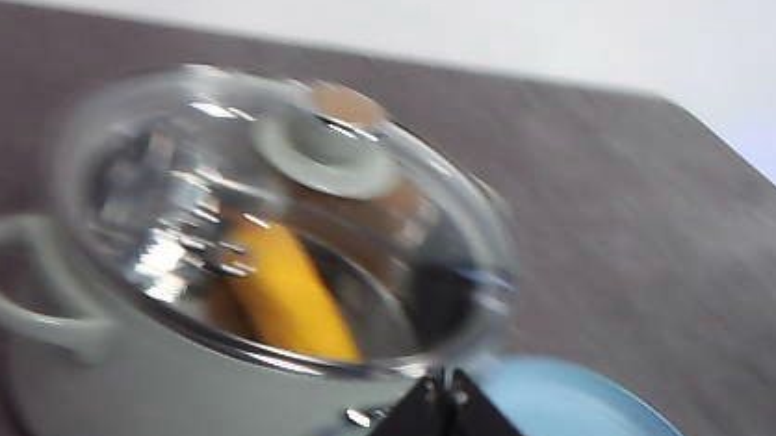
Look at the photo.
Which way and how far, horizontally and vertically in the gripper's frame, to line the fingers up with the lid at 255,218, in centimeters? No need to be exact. The gripper should go 11 cm to the left and 10 cm down.
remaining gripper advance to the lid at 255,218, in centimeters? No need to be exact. I'd say 36 cm.
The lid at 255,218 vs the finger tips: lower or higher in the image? The lid at 255,218 is higher in the image.
